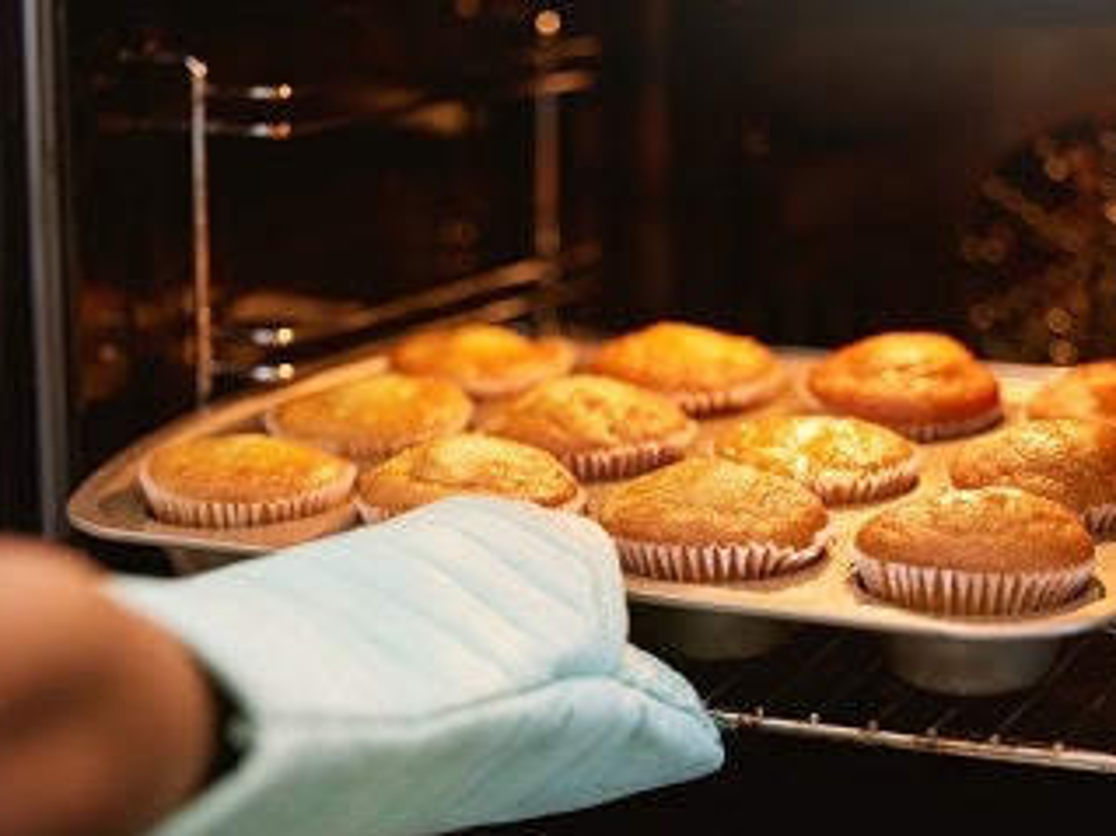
- how long is the paper muffin liner seen at x=970, y=589 actually, not in the image
Answer in m. Leave out the unit.
= 0.07
- real length of the muffin seen at x=974, y=554? Answer in m. Leave out the unit.
= 0.07
- I'm trying to tell which is farther from the camera, the muffin tin or the oven mitt seen at x=414, y=687.
= muffin tin
